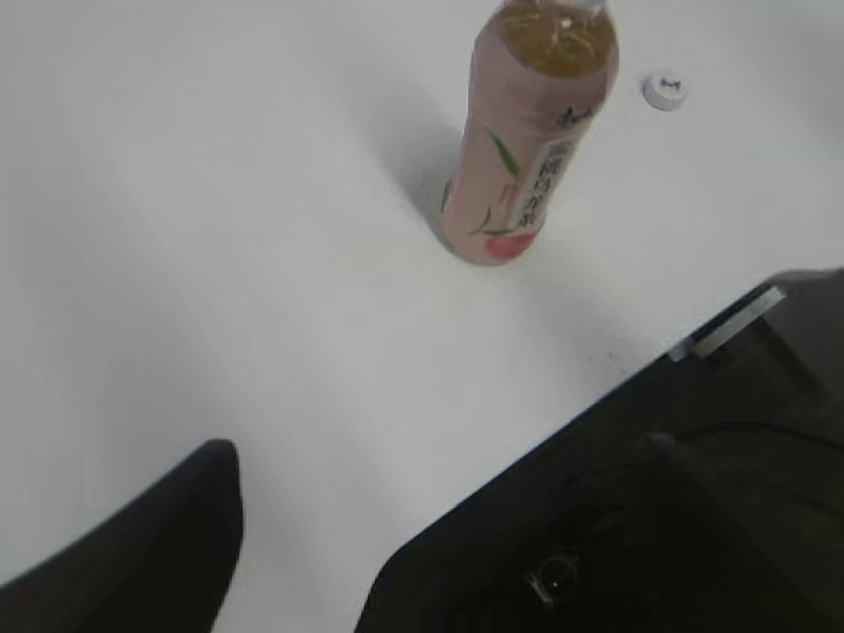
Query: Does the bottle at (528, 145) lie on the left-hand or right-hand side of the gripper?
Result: Right.
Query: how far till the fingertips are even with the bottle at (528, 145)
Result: About 19.4 cm.
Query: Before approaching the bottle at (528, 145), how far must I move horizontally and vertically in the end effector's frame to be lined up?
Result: Right by 4.3 cm, then up by 3.4 cm.
